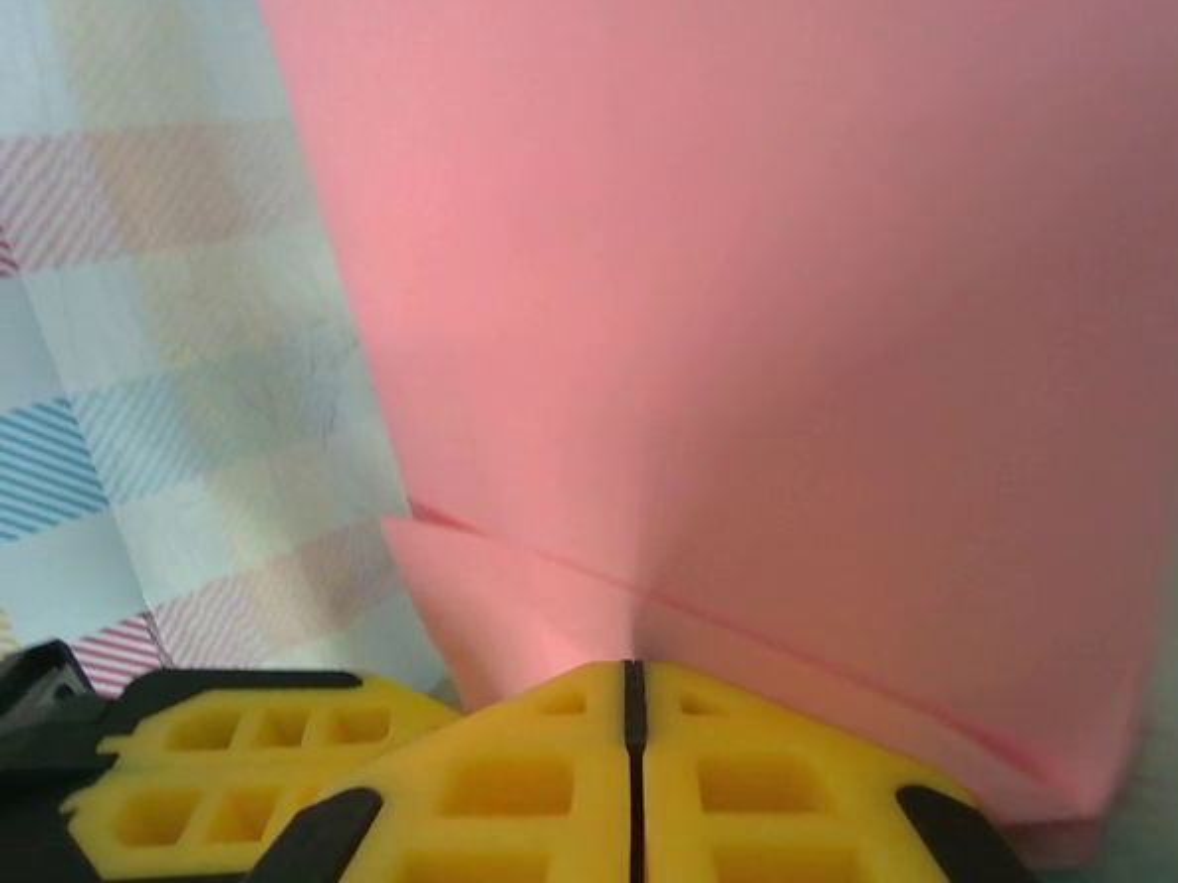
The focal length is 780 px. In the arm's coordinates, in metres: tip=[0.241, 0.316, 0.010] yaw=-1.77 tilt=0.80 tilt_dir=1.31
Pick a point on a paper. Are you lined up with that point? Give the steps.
Paper: at (794, 268)
Where the gripper would land, going straight down: (655, 690)
Offset right in the image ≈ 0.015 m
Offset up in the image ≈ 0.055 m
Image right, in the arm's axes = (cos(yaw), sin(yaw)) = (cos(-1.77), sin(-1.77)) = (-0.198, -0.980)
Image up, in the arm's axes = (-sin(yaw), cos(yaw)) = (0.980, -0.198)
Move = offset right × image right + offset up × image up = 0.015 × (-0.198, -0.980) + 0.055 × (0.980, -0.198) = (0.051, -0.026) m
Goal = tip + move = (0.241, 0.316) + (0.051, -0.026) = (0.292, 0.290) m
Distance to move = √(0.051² + (-0.026)²) = 0.057 m
Lined up (within 0.02 m)? 0.057 ≥ 0.02, so no
